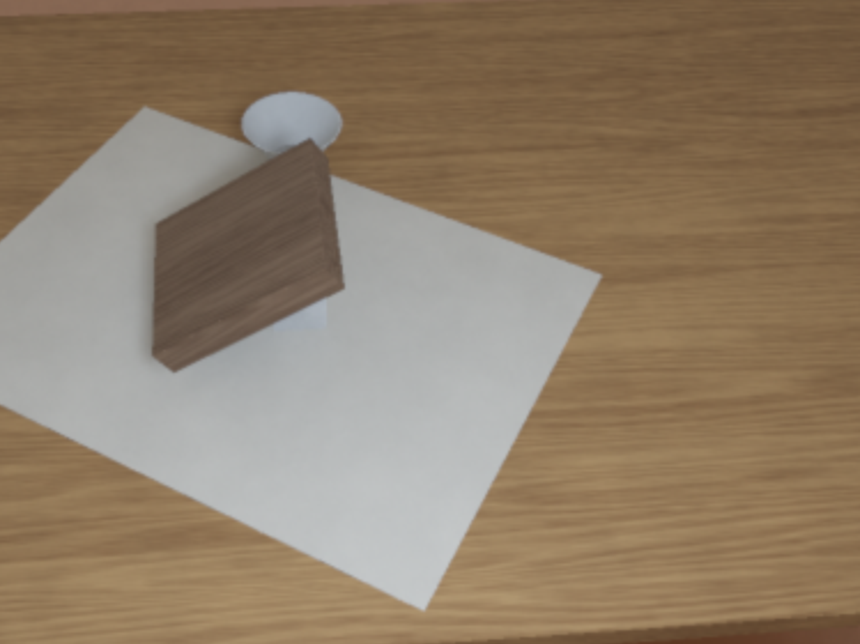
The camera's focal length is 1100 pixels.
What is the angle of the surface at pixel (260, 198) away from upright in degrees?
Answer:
57
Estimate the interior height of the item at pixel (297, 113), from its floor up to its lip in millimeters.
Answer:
48
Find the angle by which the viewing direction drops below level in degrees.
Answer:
48
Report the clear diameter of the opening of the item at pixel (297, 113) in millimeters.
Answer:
104
